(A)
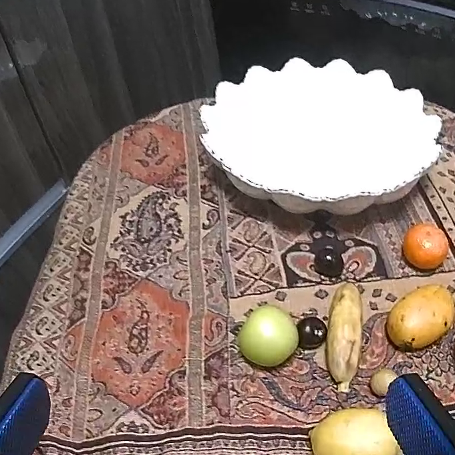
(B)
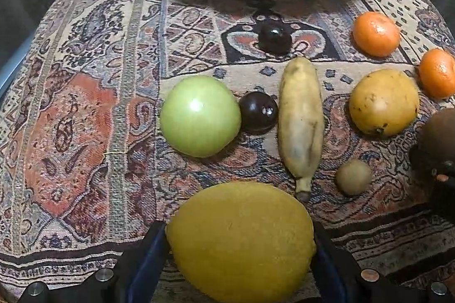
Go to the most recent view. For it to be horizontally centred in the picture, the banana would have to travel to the left.
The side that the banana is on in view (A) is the right.
